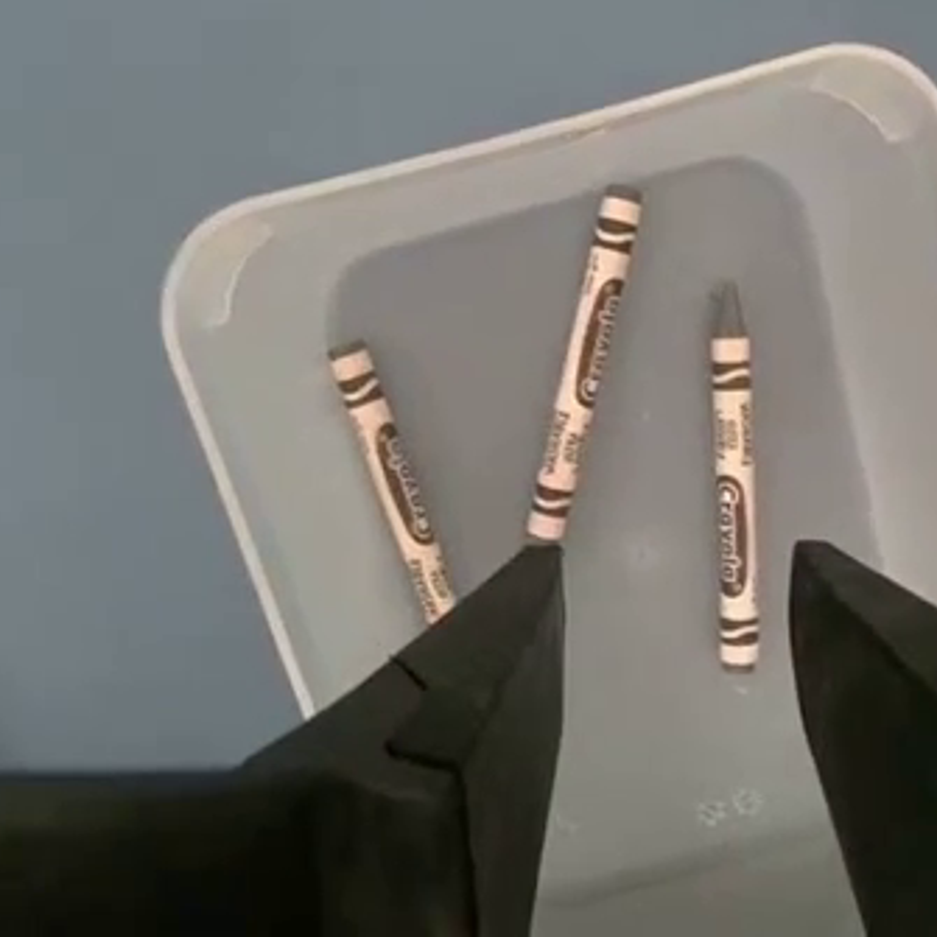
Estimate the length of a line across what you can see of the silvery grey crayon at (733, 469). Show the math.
True span ≈ 9.1 cm
Endpoints: (728, 283), (740, 669)
Span in the image = sqrt((740 - 728)^2 + (669 - 283)^2) = 386 px
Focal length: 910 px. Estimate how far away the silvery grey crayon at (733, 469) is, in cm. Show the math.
Distance from the camera = focal length * true span / span in the image = 910 * 9.1 / 386 = 21.5 cm
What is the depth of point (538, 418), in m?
0.211
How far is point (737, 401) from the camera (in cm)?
20.3
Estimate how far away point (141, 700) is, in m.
0.222
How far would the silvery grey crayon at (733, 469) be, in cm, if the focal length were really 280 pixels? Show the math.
Distance from the camera = focal length * true span / span in the image = 280 * 9.1 / 386 = 6.6 cm
